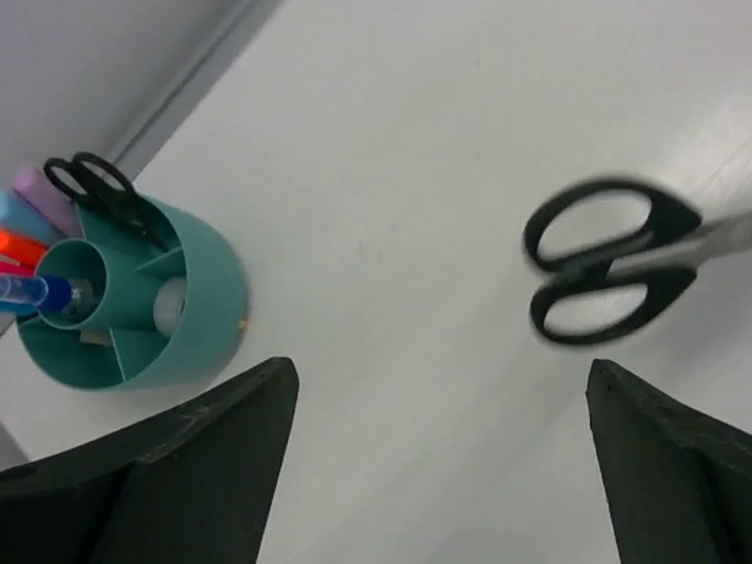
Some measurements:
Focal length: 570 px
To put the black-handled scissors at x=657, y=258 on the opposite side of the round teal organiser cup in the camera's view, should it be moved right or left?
left
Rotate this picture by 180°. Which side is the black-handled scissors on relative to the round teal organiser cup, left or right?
left
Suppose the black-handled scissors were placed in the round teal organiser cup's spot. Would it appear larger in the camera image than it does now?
no
